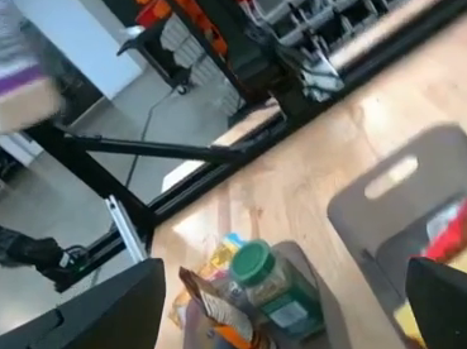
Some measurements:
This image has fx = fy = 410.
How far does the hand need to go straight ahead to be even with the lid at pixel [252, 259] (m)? 0.221m
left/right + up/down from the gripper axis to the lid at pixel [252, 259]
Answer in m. left by 0.004m, down by 0.115m
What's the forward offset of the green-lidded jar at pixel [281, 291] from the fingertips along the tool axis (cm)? 21.2cm
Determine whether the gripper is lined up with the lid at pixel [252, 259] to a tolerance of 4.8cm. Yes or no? no
